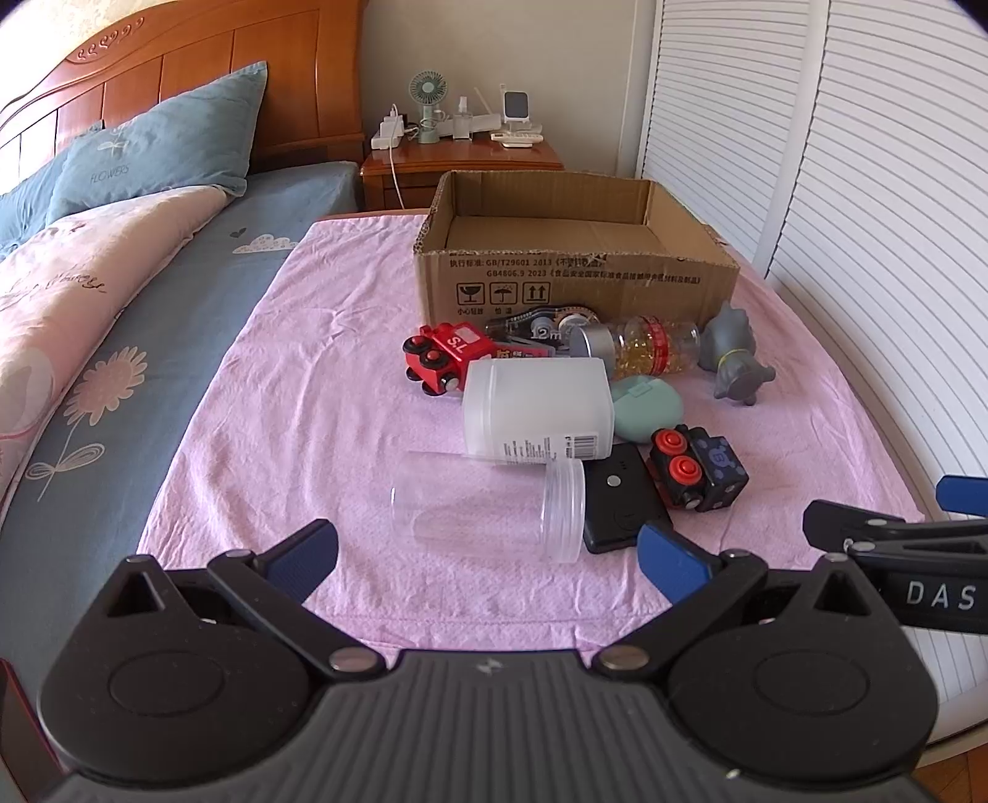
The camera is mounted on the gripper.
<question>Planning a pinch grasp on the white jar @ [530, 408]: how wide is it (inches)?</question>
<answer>approximately 3 inches</answer>
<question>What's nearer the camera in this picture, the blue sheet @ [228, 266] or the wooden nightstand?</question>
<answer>the blue sheet</answer>
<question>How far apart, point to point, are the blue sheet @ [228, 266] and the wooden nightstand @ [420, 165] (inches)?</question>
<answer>approximately 20 inches</answer>
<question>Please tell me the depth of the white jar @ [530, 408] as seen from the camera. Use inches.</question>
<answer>approximately 10 inches</answer>
